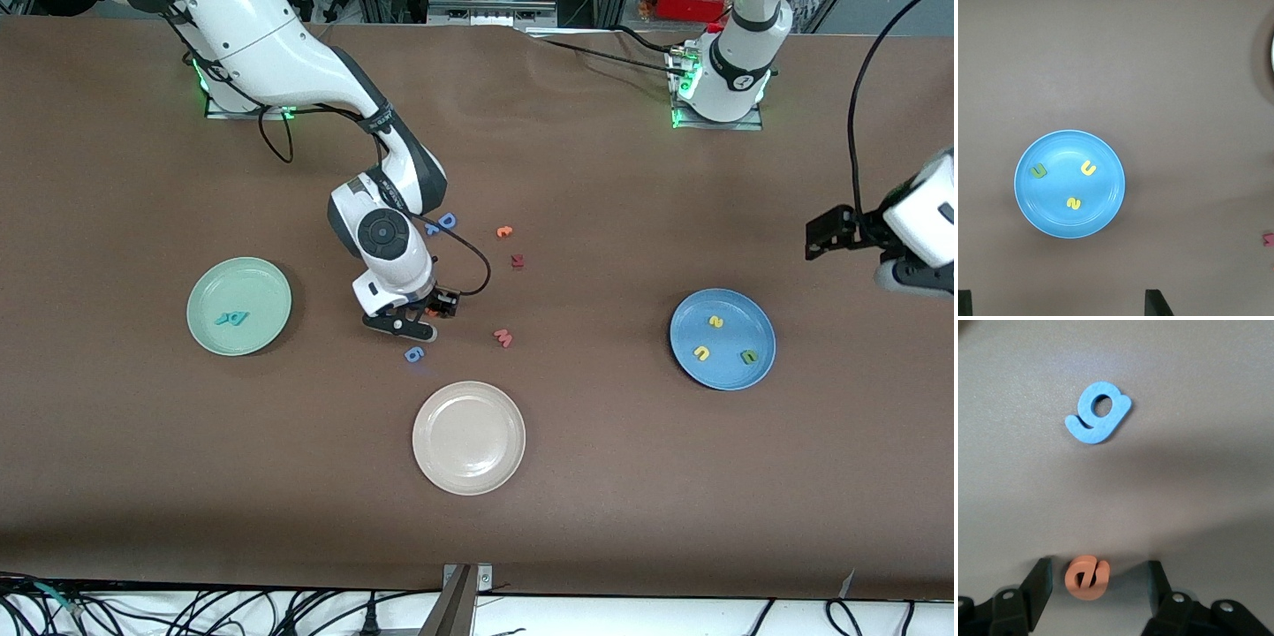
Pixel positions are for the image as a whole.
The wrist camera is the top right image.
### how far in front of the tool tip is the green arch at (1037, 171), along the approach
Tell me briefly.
About 37.5 cm along the axis.

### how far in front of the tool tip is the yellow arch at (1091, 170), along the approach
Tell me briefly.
About 37.7 cm along the axis.

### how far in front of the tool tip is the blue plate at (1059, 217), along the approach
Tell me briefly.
About 38.5 cm along the axis.

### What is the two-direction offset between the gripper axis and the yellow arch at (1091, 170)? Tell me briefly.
3.3 cm to the right and 5.7 cm up.

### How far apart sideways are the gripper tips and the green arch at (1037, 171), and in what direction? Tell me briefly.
Probably 6.3 cm to the left.

